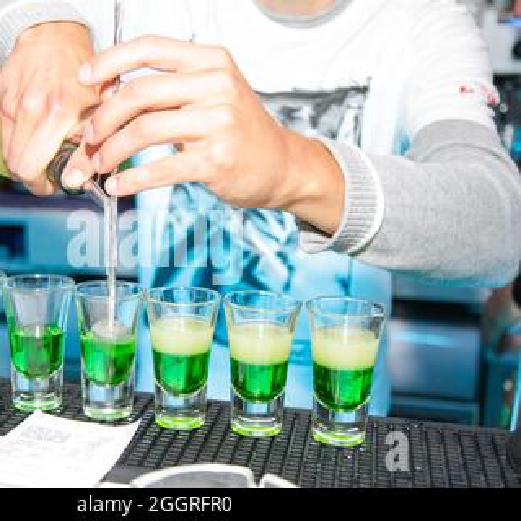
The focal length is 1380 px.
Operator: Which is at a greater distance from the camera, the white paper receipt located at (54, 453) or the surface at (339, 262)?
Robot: surface at (339, 262)
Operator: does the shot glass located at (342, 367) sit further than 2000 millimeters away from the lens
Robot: No
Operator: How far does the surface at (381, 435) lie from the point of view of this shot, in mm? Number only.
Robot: 1098
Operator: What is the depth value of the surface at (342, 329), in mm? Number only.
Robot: 1083
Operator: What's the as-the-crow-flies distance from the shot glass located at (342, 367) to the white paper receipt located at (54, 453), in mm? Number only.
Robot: 233
